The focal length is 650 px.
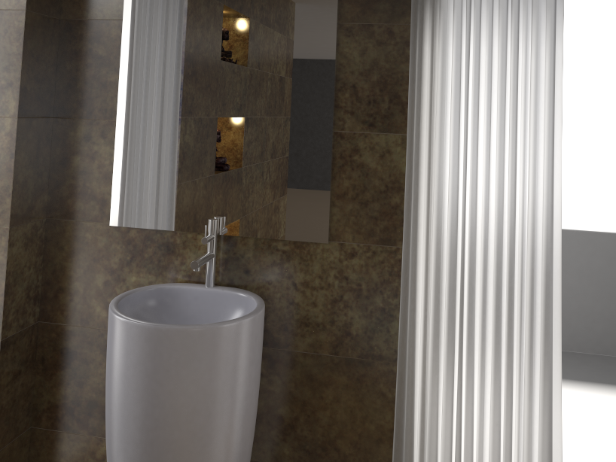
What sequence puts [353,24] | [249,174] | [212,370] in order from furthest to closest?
[249,174] > [353,24] > [212,370]

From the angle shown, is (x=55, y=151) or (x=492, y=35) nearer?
(x=492, y=35)

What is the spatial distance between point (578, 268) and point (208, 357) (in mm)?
3363

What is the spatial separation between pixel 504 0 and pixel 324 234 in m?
0.94

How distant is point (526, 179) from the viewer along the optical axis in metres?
2.02

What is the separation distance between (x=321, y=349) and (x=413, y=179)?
622 millimetres

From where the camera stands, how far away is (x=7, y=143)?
2.14 m

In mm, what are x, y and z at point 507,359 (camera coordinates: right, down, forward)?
(596, 368, 2097)

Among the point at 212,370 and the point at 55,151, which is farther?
the point at 55,151

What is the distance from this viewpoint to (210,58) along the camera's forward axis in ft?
7.08

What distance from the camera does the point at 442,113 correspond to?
6.58 feet

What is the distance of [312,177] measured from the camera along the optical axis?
7.08 feet

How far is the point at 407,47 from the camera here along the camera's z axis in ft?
6.66

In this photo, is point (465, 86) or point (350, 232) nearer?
point (465, 86)

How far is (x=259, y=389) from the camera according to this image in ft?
7.60

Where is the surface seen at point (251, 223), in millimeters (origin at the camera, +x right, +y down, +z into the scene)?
(-186, -28, 2222)

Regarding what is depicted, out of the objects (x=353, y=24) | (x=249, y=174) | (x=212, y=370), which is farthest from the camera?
(x=249, y=174)

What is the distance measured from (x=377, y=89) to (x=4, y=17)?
1268 mm

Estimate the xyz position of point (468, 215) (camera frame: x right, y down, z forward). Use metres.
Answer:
(0.50, -0.05, 2.08)

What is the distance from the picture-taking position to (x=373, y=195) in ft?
7.00

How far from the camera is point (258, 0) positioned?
209cm

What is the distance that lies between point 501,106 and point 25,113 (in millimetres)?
1552

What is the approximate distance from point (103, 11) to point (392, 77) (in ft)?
3.47
